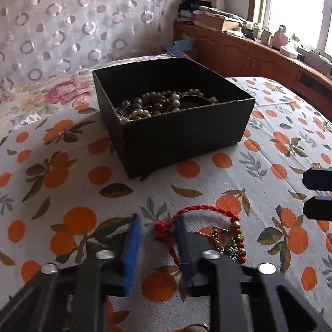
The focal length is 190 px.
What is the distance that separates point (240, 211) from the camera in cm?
13.9

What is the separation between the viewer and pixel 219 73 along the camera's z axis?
155.0cm

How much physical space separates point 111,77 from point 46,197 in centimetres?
15.1

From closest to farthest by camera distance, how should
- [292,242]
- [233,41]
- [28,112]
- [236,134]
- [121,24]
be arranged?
[292,242] → [236,134] → [28,112] → [233,41] → [121,24]

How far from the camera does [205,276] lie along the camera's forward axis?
0.066m

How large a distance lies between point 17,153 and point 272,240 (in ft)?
0.912

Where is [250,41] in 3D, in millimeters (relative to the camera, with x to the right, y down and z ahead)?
(698, -1019, 1141)

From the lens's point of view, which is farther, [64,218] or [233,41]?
[233,41]

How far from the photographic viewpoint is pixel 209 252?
0.255 feet

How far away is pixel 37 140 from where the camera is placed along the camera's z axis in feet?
0.610

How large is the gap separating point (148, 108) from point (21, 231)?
0.172 m

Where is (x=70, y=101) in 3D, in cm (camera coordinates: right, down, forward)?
(-45.3, -31.3, 76.7)

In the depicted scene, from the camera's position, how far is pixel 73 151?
0.174 m

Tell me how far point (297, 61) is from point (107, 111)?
1493 mm

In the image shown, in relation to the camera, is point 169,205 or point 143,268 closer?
point 143,268

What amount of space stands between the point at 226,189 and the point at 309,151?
0.522 ft

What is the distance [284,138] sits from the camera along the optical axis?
21.1 cm

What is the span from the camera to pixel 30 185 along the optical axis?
5.62 inches

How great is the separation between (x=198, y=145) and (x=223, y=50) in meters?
1.656

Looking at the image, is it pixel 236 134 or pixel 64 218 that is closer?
pixel 64 218

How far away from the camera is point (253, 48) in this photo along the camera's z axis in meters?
1.112

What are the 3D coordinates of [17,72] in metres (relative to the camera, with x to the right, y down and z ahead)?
(-1.455, -0.954, 1.219)

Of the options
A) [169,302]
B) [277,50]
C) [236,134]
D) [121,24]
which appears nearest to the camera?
[169,302]
